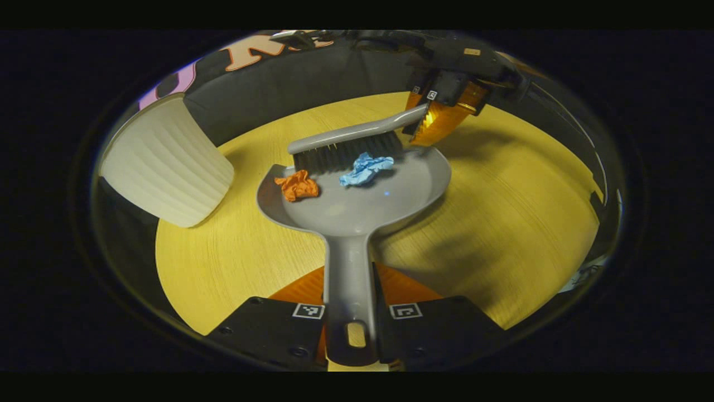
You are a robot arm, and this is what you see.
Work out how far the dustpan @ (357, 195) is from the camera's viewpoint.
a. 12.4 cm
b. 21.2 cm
b
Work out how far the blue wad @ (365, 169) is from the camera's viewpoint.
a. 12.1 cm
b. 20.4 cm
b
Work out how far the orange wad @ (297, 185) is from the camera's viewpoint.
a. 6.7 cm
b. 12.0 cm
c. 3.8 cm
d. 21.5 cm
d
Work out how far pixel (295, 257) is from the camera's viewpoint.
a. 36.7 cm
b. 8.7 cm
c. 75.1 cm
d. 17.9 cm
d
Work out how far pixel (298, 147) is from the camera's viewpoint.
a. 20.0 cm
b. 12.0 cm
a
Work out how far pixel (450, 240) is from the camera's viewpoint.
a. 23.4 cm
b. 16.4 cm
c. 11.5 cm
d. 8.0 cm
b
